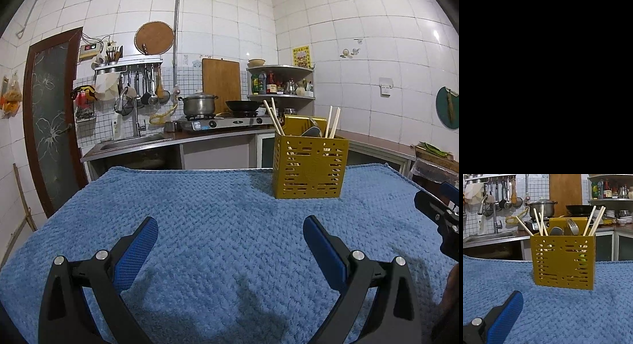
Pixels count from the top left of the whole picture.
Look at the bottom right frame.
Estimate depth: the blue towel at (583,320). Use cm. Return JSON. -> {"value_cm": 24.4}
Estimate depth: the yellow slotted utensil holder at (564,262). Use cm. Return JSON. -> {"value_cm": 34.6}
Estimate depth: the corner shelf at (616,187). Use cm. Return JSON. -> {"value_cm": 163.1}
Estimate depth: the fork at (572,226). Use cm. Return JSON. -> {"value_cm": 36.1}
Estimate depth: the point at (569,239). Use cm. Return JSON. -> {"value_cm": 32.3}
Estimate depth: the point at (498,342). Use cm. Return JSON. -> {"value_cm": 7.5}
